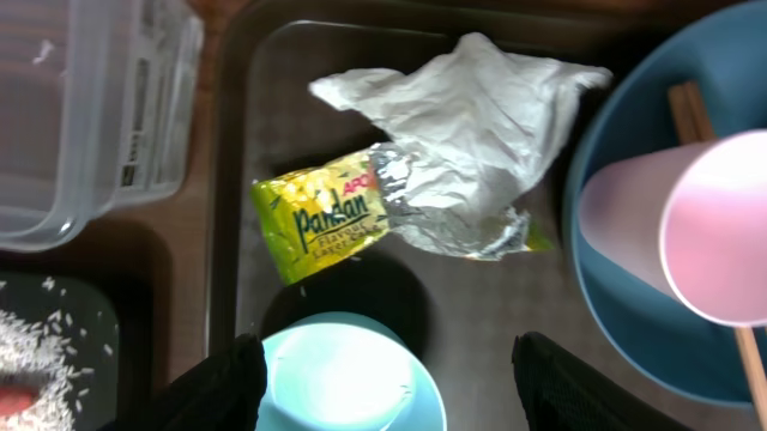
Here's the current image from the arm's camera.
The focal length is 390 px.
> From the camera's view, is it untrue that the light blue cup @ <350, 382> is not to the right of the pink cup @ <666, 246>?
No.
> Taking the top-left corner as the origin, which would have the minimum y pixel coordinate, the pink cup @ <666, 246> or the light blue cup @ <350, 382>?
The pink cup.
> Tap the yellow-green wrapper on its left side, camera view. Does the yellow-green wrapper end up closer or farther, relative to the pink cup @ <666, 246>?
Closer.
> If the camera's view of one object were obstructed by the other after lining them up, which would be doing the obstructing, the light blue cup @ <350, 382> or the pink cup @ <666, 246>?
The pink cup.
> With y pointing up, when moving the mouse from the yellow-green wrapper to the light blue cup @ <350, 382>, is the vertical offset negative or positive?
Negative.
